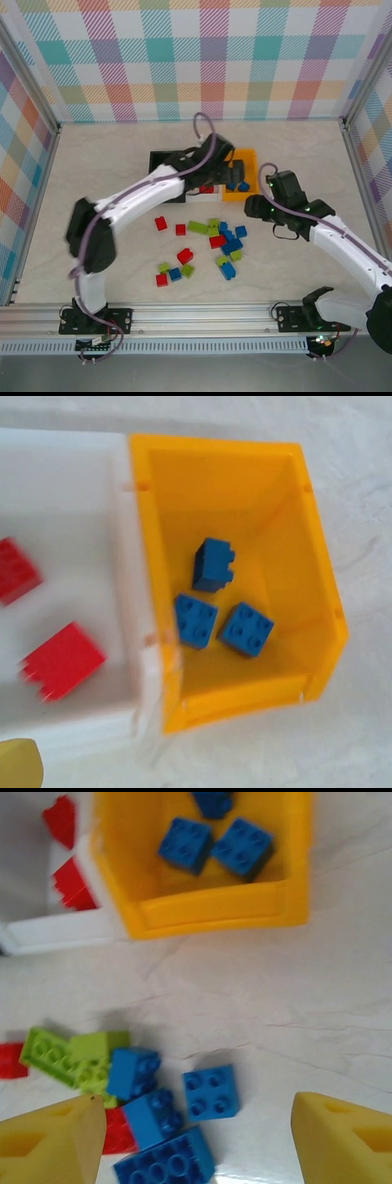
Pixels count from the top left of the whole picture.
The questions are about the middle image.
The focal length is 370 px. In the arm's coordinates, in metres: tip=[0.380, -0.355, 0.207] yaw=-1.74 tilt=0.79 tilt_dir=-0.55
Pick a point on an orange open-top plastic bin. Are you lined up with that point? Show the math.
Orange open-top plastic bin: pixel (233, 465)
Where the gripper would land, going straight down: (140, 735)
Offset right in the image ≈ 0.048 m
Offset up in the image ≈ 0.176 m
Image right, in the arm's axes = (cos(yaw), sin(yaw)) = (cos(-1.74), sin(-1.74)) = (-0.168, -0.986)
Image up, in the arm's axes = (-sin(yaw), cos(yaw)) = (0.986, -0.168)
Move = offset right * image right + offset up * image up = 0.048 * (-0.168, -0.986) + 0.176 * (0.986, -0.168) = (0.165, -0.077) m
Target = tip + move = (0.380, -0.355) + (0.165, -0.077) = (0.545, -0.432) m
Distance to move = sqrt(0.165^2 + (-0.077)^2) = 0.182 m
Lined up (within 0.02 m)? 0.182 >= 0.02, so no
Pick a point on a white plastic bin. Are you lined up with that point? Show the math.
White plastic bin: pixel (30, 446)
Where the gripper would land, going straight down: (140, 735)
Offset right in the image ≈ -0.074 m
Offset up in the image ≈ 0.153 m
Image right, in the arm's axes = (cos(yaw), sin(yaw)) = (cos(-1.74), sin(-1.74)) = (-0.168, -0.986)
Image up, in the arm's axes = (-sin(yaw), cos(yaw)) = (0.986, -0.168)
Move = offset right * image right + offset up * image up = -0.074 * (-0.168, -0.986) + 0.153 * (0.986, -0.168) = (0.163, 0.047) m
Target = tip + move = (0.380, -0.355) + (0.163, 0.047) = (0.543, -0.308) m
Distance to move = sqrt(0.163^2 + 0.047^2) = 0.170 m
Lined up (within 0.02 m)? 0.170 >= 0.02, so no
